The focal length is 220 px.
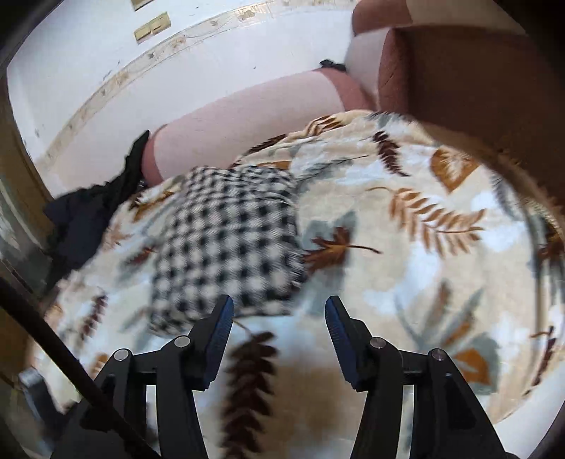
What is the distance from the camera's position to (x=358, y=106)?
0.560m

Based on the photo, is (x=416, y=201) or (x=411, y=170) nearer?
(x=416, y=201)

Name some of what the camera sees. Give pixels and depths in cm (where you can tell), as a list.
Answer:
- blanket (423, 247): 21.8 cm
- brown armrest (470, 91)

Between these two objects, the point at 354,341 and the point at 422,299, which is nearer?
the point at 354,341

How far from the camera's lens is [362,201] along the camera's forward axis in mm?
305

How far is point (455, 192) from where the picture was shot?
26.3 cm

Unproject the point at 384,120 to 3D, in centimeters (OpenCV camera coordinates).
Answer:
(26.5, -30.6, 43.7)

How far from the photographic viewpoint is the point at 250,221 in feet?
0.879

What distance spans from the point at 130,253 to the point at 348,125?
653mm

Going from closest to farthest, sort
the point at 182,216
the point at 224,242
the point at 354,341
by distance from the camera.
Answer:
the point at 354,341 < the point at 224,242 < the point at 182,216

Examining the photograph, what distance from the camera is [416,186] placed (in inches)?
11.87

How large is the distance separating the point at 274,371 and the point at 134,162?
2.665ft

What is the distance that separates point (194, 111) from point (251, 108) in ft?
0.750

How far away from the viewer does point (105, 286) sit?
0.372 m

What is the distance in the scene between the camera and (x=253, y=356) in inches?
7.86

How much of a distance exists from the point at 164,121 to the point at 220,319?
1.003 m

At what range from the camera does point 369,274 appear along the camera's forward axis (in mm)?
223

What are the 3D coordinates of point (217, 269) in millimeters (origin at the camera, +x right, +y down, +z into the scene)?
(-70, 31, 243)
